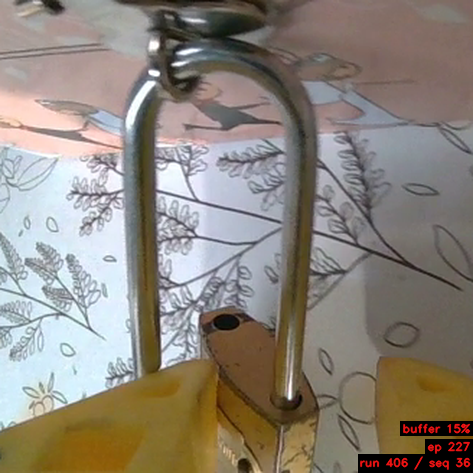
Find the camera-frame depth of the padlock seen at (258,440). about 3.5 in
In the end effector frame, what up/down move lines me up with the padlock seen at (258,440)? down 0.2 in
